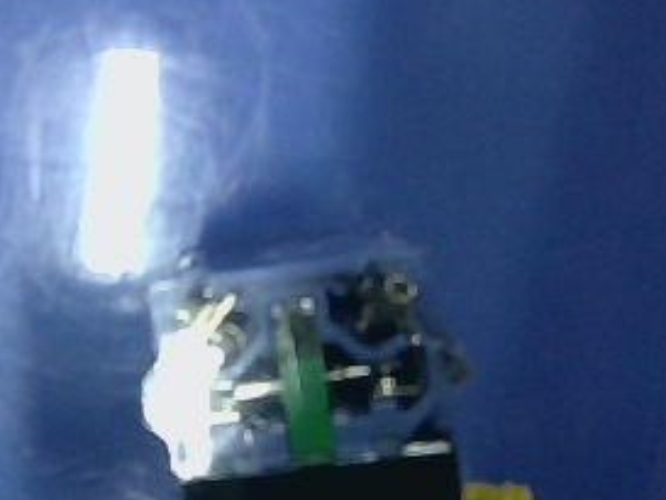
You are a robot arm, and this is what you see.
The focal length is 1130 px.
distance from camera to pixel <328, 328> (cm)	13.8
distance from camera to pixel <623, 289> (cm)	16.3
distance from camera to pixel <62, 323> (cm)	16.1
